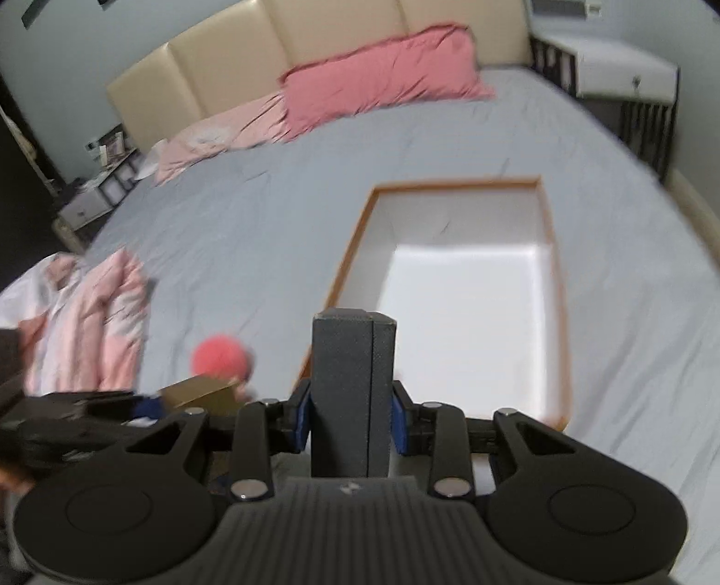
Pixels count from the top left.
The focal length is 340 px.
- direct distance the pink garment at (86, 319)–the dark grey box at (353, 388): 58.4 cm
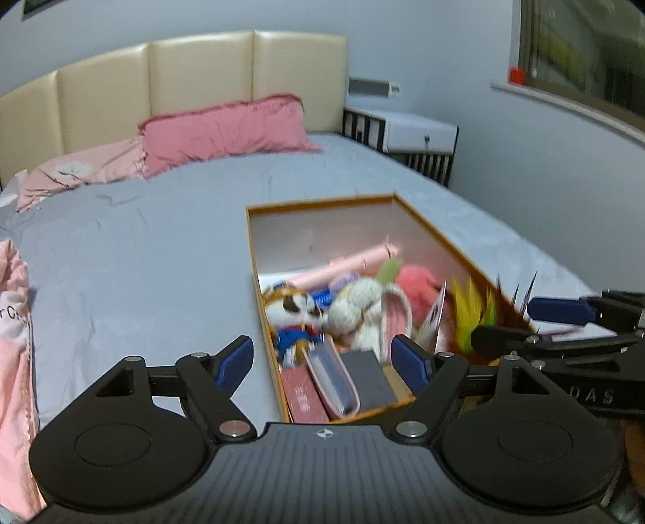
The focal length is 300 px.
- direct distance the white bunny plush at (359, 307)–the spot at pixel (395, 29): 164.9 cm
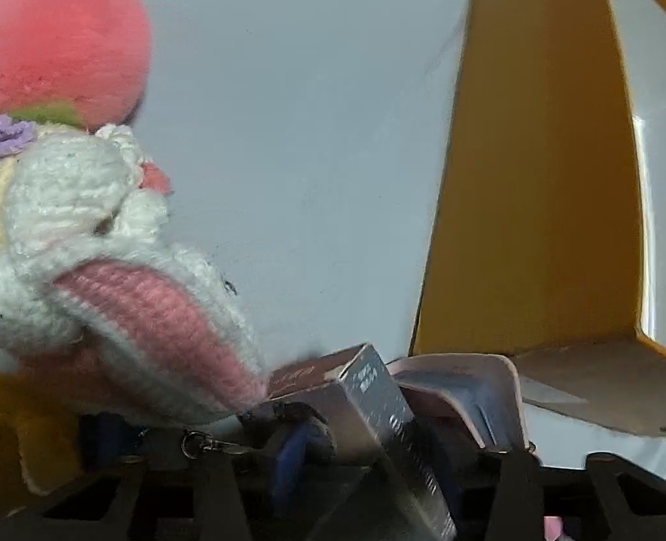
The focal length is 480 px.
- direct distance the crocheted white-and-pink bunny toy at (111, 284)–the spot at pixel (234, 307): 3.8 cm
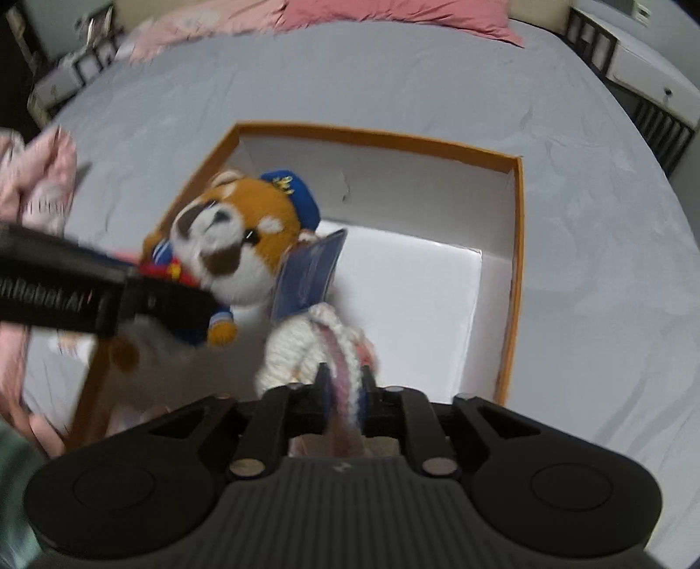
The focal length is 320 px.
- direct distance the spot at pixel (295, 270)–the spot at pixel (594, 437): 27.5 cm
